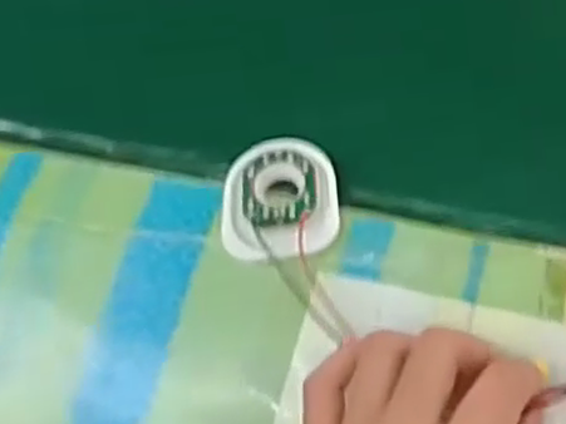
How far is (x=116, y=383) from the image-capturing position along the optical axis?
15.14 inches

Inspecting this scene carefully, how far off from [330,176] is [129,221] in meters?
0.09

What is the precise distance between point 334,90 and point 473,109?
0.13 metres

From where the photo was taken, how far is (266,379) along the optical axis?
1.205 feet

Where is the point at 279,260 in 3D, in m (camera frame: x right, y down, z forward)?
(0.001, 0.019, 0.363)

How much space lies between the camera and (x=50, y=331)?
39.5cm

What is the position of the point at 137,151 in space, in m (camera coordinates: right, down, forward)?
(-0.065, -0.031, 0.435)

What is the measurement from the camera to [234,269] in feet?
1.23

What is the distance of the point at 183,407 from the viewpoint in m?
0.37

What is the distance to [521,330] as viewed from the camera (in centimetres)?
34.8

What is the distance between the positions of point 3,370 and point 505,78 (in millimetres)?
505

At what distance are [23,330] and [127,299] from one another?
0.04 metres

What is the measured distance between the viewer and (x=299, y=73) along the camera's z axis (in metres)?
0.73

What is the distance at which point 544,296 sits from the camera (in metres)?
0.35

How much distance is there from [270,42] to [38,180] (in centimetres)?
35.7

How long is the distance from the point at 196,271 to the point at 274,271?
0.04m

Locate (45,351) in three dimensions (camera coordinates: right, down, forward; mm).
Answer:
(-91, 54, 393)

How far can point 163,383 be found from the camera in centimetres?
37.8
